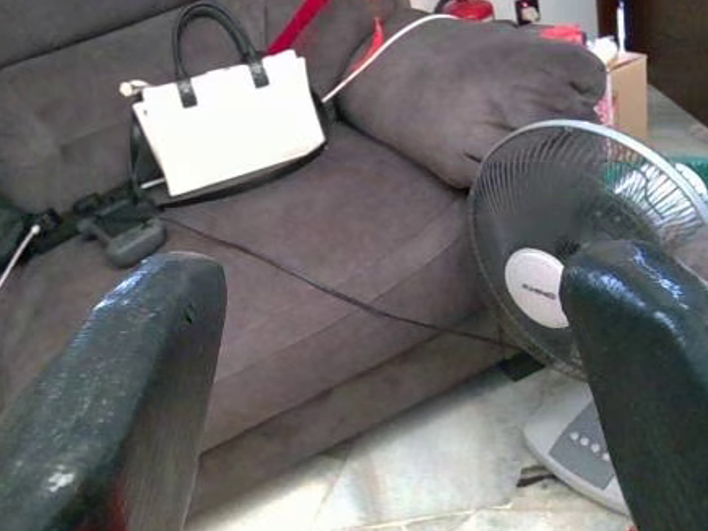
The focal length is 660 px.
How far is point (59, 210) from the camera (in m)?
1.175
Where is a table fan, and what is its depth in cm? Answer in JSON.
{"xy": [562, 187], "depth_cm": 74.0}
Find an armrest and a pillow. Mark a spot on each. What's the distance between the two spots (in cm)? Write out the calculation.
Armrest: at (111, 401), depth ≈ 6.2 cm
Pillow: at (457, 85), depth ≈ 96.4 cm
Difference across the image ≈ 30.6 cm
Depth difference = 96.4 − 6.2 = 90.2 cm
Distance = √(difference across the image² + depth difference²) = √(30.6² + 90.2²) = 95.2 cm
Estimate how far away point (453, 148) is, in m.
0.920
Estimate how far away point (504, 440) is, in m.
1.079
